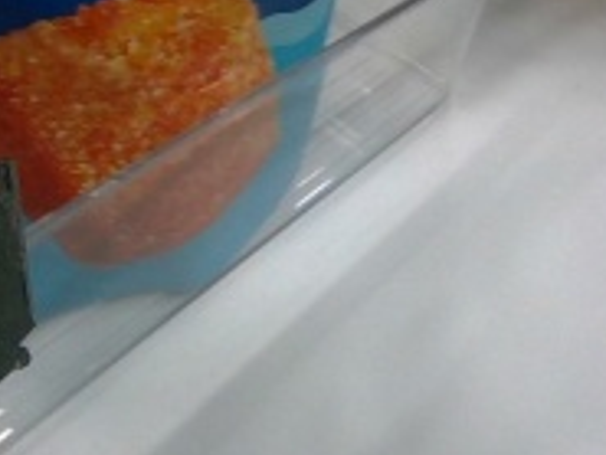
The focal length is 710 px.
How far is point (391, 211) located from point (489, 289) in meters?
0.044

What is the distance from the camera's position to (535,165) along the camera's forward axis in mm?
285

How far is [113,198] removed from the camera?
16.5cm

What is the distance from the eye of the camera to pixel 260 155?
0.205 metres

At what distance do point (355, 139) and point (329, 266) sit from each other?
5.9cm

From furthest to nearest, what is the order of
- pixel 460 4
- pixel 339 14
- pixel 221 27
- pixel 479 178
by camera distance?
pixel 339 14
pixel 479 178
pixel 460 4
pixel 221 27

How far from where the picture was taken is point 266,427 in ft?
0.684

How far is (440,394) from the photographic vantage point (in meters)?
0.220

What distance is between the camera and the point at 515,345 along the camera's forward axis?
0.234 m

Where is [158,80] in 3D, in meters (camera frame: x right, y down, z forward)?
(-0.033, -0.034, 0.162)

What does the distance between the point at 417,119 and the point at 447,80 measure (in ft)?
0.078

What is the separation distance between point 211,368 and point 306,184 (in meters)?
0.077

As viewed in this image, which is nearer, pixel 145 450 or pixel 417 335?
pixel 145 450

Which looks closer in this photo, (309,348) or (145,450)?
(145,450)

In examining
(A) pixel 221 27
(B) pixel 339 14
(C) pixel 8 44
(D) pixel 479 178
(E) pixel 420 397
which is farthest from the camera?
(B) pixel 339 14

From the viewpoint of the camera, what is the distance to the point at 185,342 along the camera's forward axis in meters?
0.222

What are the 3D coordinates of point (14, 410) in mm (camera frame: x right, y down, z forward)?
(-79, 50, 200)

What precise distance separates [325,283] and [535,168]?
4.10 inches

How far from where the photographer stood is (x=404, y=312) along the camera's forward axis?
23.6 centimetres

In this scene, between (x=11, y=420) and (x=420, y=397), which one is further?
(x=420, y=397)

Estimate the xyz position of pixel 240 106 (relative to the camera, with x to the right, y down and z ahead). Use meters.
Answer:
(-0.016, -0.031, 0.178)

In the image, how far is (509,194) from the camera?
273 mm

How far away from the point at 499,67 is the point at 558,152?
0.054 m
